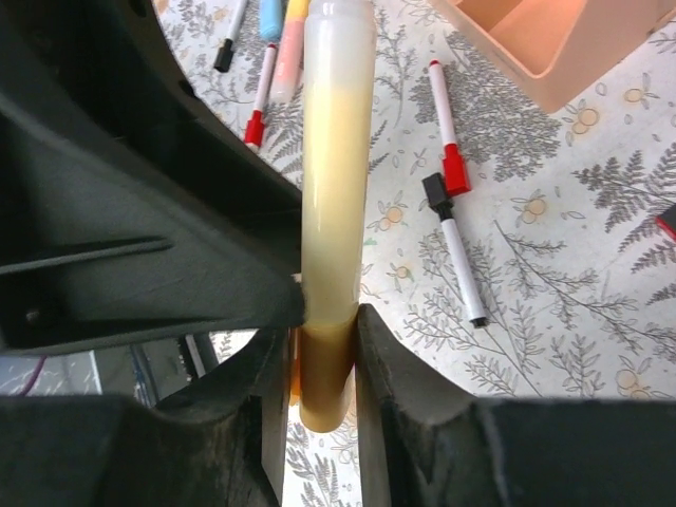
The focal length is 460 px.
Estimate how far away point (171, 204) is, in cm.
10.3
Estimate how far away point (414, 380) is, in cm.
8.4
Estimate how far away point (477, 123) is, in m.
0.31
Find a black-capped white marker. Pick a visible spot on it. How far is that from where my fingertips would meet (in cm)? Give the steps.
Where the fingertips would meet: pixel (322, 315), depth ≈ 14.9 cm
Black-capped white marker: pixel (434, 184), depth ≈ 30.2 cm
Forward = object depth - fingertip depth = 30.2 - 14.9 = 15.3 cm
Right of the fingertips ≈ 7.3 cm
Down from the fingertips ≈ -6.8 cm
Distance = sqrt(forward^2 + right^2 + down^2) = sqrt(15.3^2 + 7.3^2 + (-6.8)^2) = 18.3 cm
